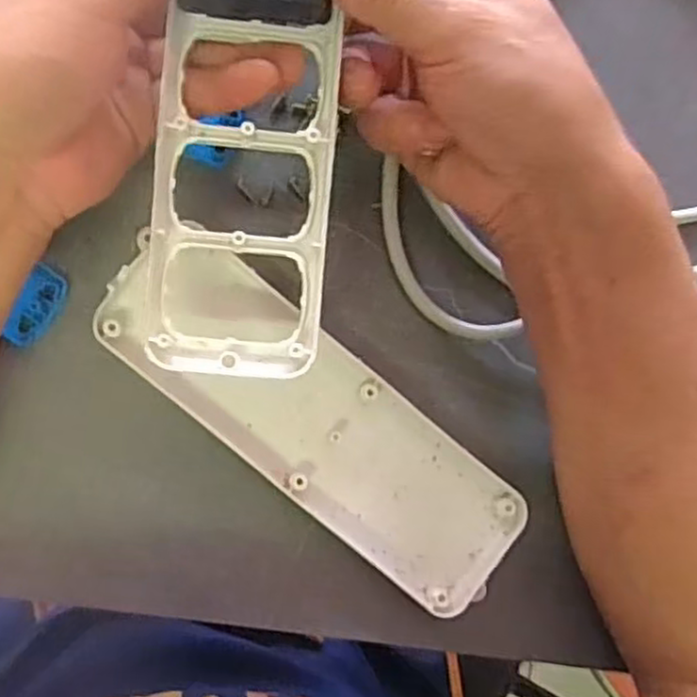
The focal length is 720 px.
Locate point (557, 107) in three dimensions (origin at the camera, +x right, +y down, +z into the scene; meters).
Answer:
(0.069, -0.081, 0.258)

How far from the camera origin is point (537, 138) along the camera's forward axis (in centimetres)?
26.5

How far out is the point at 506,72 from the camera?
258 millimetres

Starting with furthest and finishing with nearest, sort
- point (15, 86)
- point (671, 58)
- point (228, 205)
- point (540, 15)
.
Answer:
point (671, 58) → point (228, 205) → point (540, 15) → point (15, 86)

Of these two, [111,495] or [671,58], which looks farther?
[671,58]

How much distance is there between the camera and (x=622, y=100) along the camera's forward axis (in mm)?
392

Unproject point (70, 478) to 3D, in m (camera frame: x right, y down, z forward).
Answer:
(-0.120, 0.056, 0.295)

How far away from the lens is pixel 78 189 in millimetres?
262

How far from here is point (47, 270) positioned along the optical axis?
0.299 m

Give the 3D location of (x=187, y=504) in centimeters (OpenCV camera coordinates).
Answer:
(-7.2, 6.9, 30.8)

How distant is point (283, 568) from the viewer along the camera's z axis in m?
0.314

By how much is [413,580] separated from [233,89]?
223mm

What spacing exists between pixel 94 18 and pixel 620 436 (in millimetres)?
241

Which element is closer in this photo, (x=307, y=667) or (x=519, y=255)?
(x=519, y=255)

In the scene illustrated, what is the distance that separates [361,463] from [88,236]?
0.158m

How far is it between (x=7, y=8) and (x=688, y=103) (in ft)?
1.067

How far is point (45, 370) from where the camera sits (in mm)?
298

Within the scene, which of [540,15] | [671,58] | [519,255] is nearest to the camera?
[540,15]

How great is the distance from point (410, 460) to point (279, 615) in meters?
0.091

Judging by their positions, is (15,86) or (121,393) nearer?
(15,86)

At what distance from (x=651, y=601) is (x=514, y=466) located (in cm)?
7.8

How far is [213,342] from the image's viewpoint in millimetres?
282

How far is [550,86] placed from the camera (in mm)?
257
